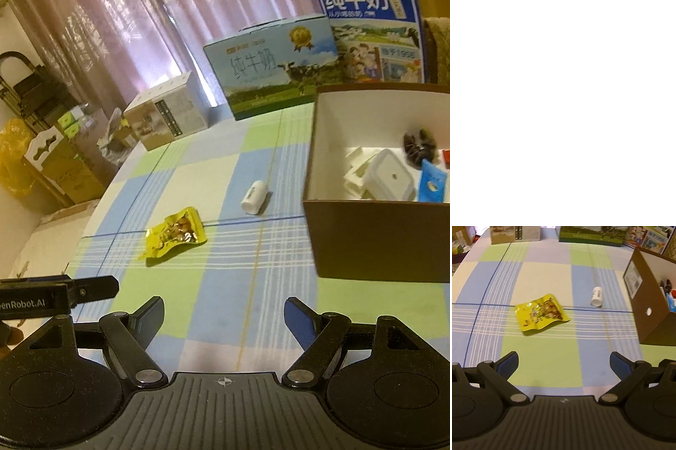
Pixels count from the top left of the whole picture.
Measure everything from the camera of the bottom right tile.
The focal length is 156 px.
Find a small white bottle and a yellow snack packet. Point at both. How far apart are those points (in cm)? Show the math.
Small white bottle: pixel (597, 297), depth ~ 35.6 cm
Yellow snack packet: pixel (541, 312), depth ~ 32.2 cm
Gap across the image ~ 12.8 cm
Depth gap = 35.6 - 32.2 = 3.4 cm
Straight-line distance = sqrt(gap across the image**2 + depth gap**2) = sqrt(12.8**2 + 3.4**2) = 13.2 cm
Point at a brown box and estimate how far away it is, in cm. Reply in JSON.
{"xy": [673, 327], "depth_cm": 26.3}
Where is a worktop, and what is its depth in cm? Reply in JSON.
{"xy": [548, 366], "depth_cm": 26.8}
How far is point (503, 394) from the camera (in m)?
0.06
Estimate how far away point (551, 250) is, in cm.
49.9
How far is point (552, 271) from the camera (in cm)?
42.9
